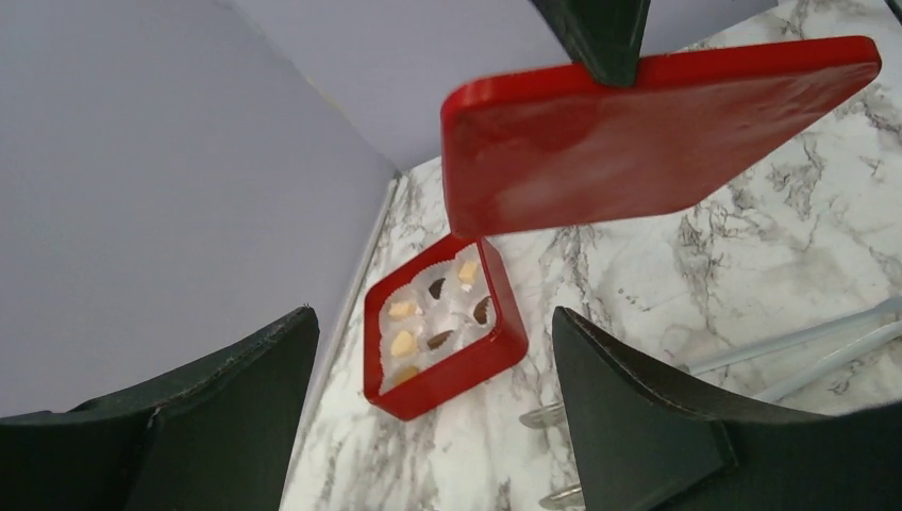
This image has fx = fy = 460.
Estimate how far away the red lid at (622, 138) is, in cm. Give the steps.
True size ≈ 17.5 cm
Edges: (442, 161), (826, 113)
Apparent size = √((826 − 442)² + (161 − 113)²) = 387 px
Distance from the camera = focal length × true size ÷ apparent size = 460 × 17.5 ÷ 387 = 20.8 cm
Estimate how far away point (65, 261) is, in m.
0.486
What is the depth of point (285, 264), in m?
0.702
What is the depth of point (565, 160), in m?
0.221
